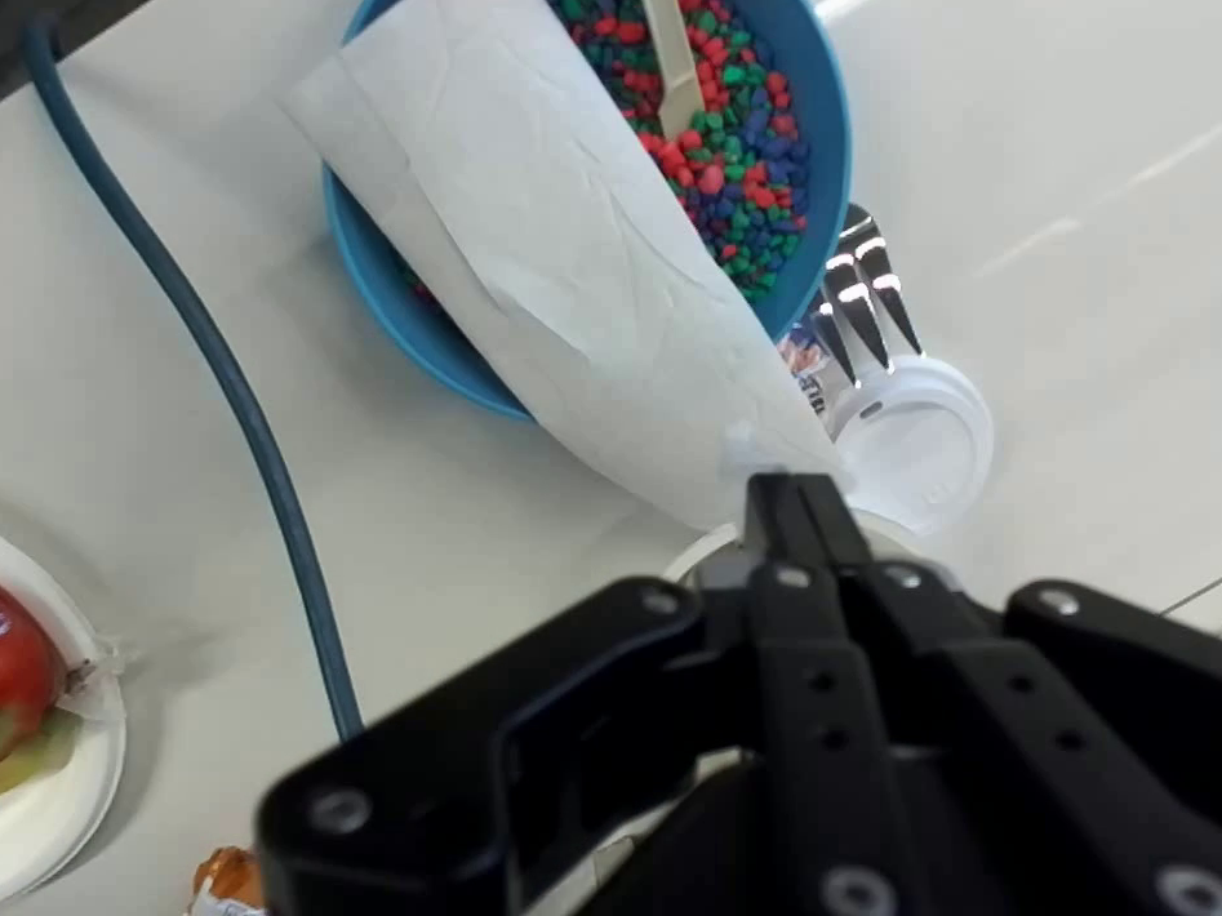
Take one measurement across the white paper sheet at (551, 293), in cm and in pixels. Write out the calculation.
Actual span ≈ 8.2 cm
Edge pixels: (479, 350), (673, 199)
Span in pixels = sqrt((673 - 479)^2 + (350 - 199)^2) = 246 px
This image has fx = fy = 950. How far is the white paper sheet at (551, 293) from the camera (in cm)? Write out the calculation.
Distance = focal length * actual span / span in pixels = 950 * 8.2 / 246 = 31.7 cm
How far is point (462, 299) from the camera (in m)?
0.313
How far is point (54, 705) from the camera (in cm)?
38.8
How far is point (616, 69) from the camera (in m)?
0.326
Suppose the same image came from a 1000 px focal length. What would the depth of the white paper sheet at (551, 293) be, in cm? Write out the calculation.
Distance = focal length * actual span / span in pixels = 1000 * 8.2 / 246 = 33.3 cm
